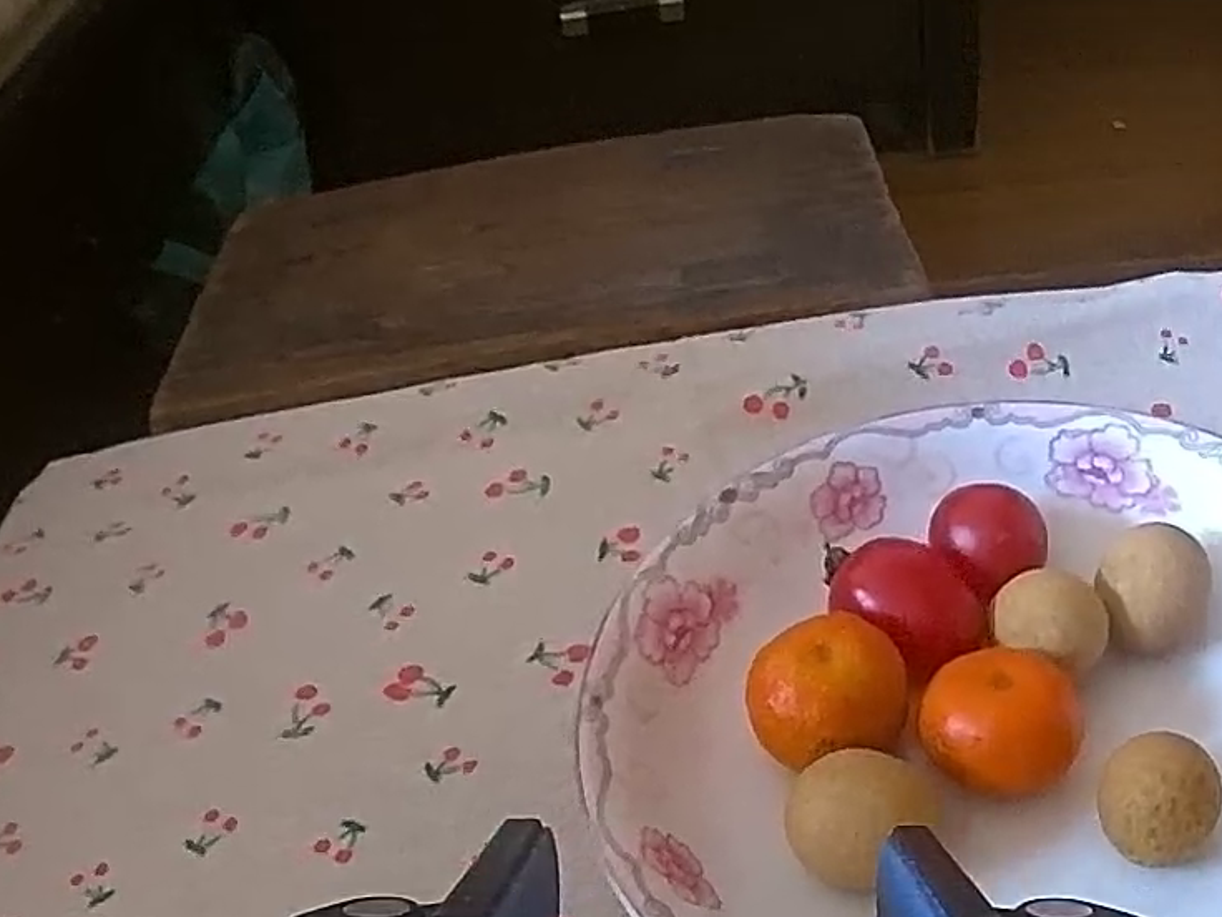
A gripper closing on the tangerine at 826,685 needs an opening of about 3cm.
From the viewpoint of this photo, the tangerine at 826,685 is 25cm away.
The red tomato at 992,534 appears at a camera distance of 28cm.
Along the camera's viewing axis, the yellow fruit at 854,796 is 23cm out.
